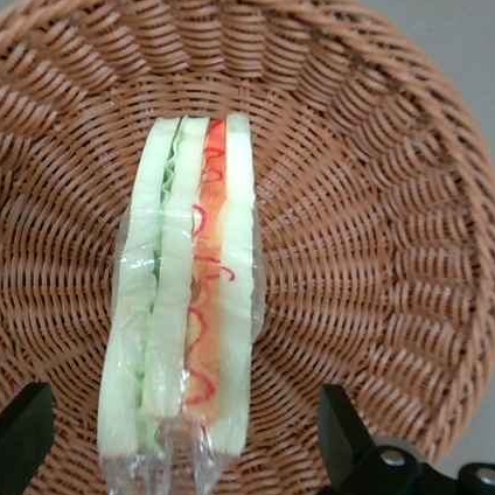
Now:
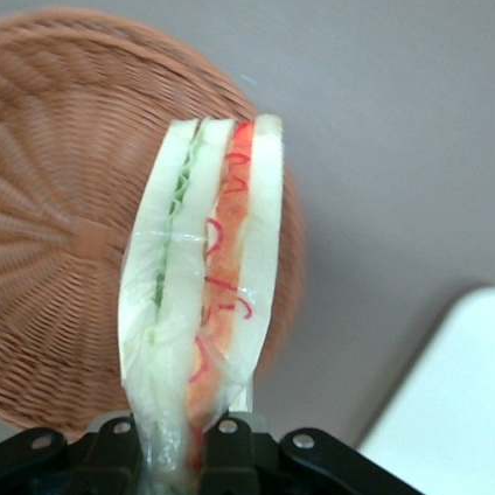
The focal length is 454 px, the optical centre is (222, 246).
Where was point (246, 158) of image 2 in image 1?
moved
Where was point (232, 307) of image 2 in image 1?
moved
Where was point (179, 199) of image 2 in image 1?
moved
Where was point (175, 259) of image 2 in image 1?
moved
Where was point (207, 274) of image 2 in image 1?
moved
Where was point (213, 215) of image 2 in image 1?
moved
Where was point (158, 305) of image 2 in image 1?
moved
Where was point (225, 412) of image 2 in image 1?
on the gripper
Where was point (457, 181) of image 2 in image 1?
out of view
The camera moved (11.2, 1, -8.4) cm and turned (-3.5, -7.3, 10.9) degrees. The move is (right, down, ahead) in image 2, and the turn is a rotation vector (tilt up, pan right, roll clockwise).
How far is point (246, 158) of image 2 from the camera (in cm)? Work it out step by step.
In image 1: it moved, so can't triangulate
Estimated depth ≈ 17.1 cm
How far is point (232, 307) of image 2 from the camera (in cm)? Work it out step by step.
In image 1: it moved, so can't triangulate
Estimated depth ≈ 13.7 cm
